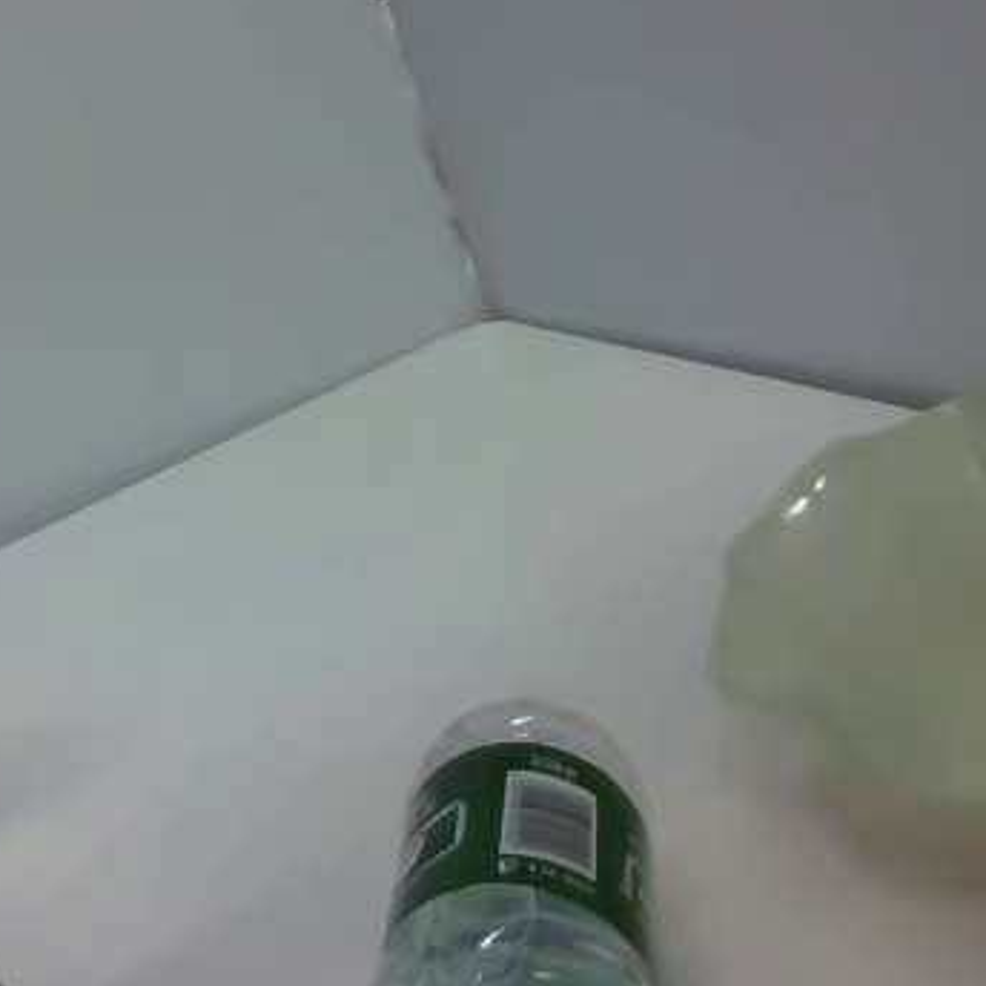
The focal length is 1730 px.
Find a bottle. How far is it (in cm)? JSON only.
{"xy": [525, 855], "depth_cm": 37.9}
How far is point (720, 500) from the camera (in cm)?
64.7
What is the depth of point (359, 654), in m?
0.628
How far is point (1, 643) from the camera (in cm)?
75.7
